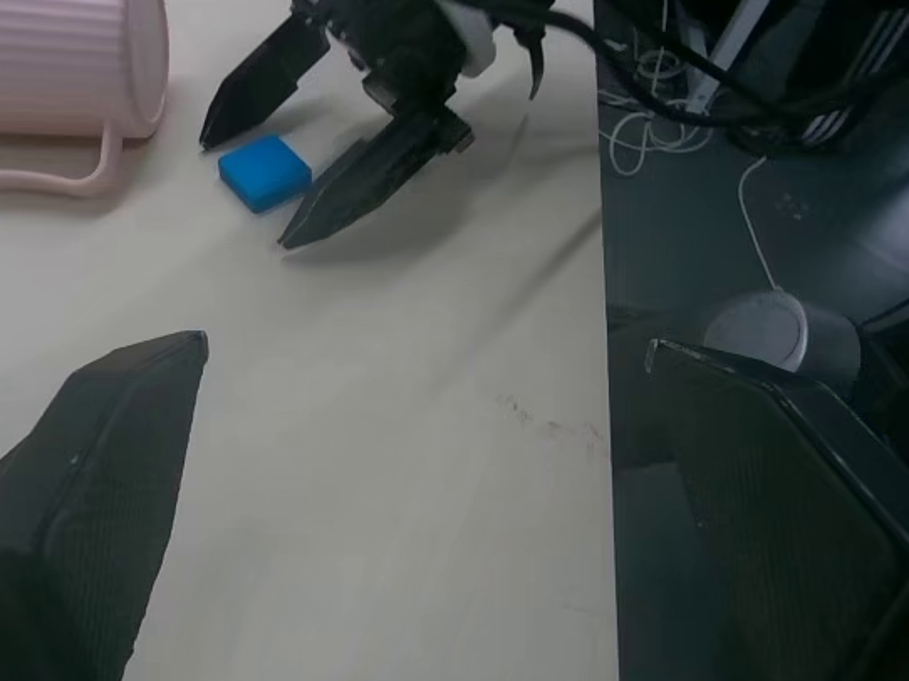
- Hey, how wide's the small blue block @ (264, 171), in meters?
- 0.03 meters
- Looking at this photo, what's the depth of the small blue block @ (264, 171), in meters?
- 0.30 meters
